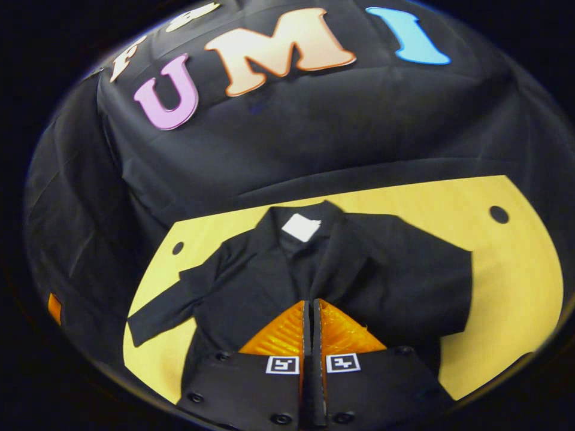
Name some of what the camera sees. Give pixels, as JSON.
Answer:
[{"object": "garment", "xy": [345, 276]}]

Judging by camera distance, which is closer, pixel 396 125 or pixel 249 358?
pixel 249 358

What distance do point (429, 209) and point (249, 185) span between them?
58.7 centimetres

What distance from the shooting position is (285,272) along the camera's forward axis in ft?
1.064

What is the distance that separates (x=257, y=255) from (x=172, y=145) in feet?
1.929

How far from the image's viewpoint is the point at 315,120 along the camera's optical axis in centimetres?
50.4

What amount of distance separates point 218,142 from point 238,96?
0.189 meters

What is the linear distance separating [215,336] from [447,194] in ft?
1.908

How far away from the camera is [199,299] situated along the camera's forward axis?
0.341 meters

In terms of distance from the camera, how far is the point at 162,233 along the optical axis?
97.4 centimetres

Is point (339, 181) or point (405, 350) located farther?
point (339, 181)

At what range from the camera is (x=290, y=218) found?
1.484 feet

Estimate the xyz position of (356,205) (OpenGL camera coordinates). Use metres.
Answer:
(0.154, 0.030, -0.429)

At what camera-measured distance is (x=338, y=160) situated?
58.9cm

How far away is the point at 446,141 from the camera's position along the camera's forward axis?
0.439m

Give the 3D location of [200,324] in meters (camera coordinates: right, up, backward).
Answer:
(-0.169, -0.220, -0.287)

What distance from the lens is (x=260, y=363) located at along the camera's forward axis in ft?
0.193

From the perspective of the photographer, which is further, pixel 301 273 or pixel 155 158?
pixel 155 158
